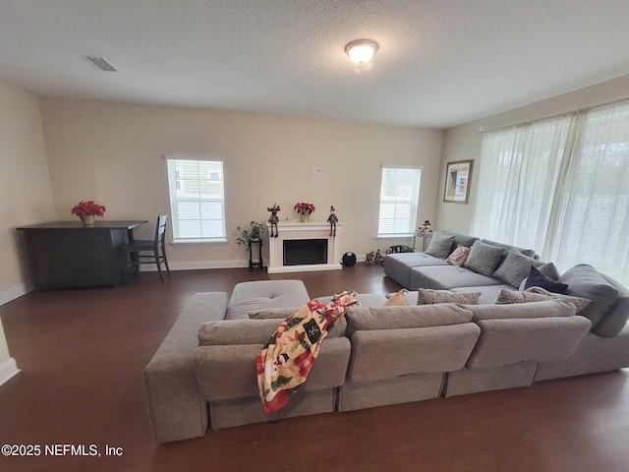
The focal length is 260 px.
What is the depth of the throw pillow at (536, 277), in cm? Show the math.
Endpoints: (520, 282), (557, 282)
True size ≈ 36.1 cm
Size in the image = 557 - 520 = 37 px
Distance = focal length × true size / size in the image = 260 × 36.1 / 37 = 253.7 cm
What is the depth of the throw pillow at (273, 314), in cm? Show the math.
Endpoints: (248, 313), (295, 312)
True size ≈ 29.4 cm
Size in the image = √((295 - 248)² + (313 - 312)²) = 47 px
Distance = focal length × true size / size in the image = 260 × 29.4 / 47 = 162.6 cm
